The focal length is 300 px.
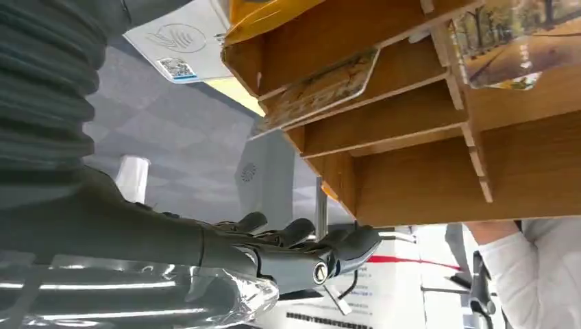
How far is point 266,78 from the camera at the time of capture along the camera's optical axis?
7.00 inches

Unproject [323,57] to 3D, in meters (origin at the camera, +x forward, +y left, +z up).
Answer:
(0.153, -0.017, 0.057)

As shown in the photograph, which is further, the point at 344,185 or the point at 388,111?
the point at 344,185

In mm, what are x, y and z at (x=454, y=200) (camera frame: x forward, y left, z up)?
(205, -114, -24)

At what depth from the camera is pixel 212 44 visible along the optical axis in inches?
8.45

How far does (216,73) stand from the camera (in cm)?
24.3

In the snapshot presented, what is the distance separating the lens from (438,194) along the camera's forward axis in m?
0.212

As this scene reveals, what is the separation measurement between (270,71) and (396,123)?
0.079 meters

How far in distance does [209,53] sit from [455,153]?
19.6 centimetres

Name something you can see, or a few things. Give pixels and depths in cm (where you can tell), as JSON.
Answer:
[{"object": "box", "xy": [424, 185], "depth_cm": 22.0}, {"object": "picture card", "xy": [322, 88]}]

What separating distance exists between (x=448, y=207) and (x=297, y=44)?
0.490 feet

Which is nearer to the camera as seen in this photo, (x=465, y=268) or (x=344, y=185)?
(x=344, y=185)

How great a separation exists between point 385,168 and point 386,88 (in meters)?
0.106

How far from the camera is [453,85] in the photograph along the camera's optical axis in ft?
0.453

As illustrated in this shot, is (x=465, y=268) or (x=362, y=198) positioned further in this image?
(x=465, y=268)

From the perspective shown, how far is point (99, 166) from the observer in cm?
313.1

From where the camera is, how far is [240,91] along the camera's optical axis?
320 mm

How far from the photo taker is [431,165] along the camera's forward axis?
8.71 inches
